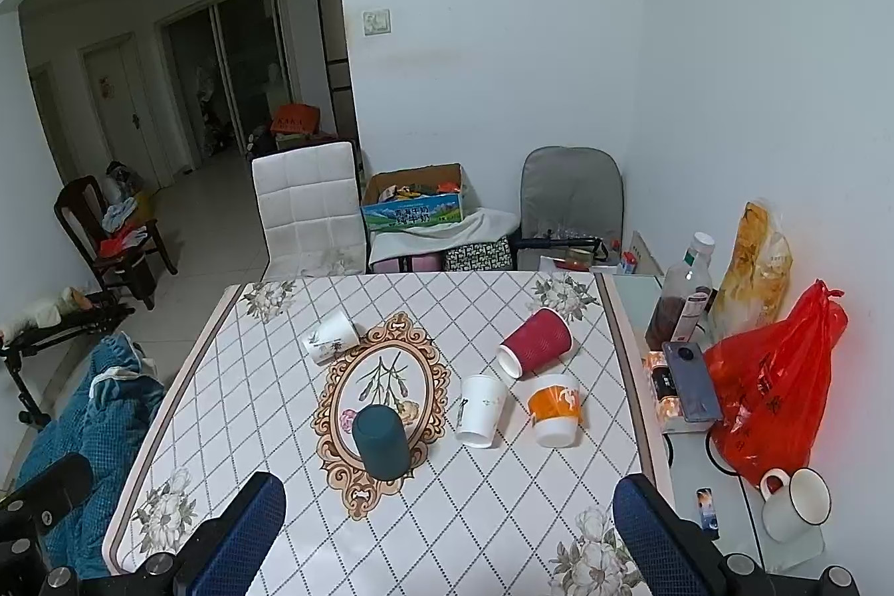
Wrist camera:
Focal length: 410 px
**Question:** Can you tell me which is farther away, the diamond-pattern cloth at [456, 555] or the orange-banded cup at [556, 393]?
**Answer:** The orange-banded cup sits farther back.

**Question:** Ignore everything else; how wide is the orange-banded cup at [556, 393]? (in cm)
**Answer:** I'd estimate 7.3 cm.

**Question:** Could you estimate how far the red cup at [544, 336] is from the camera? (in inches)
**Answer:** I'd say 25.2 in.

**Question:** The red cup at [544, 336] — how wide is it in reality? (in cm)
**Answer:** The red cup at [544, 336]: about 7.3 cm.

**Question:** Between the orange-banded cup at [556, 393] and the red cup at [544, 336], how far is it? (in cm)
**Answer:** They're about 11.9 cm apart.

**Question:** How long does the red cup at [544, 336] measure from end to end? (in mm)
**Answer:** Roughly 128 mm.

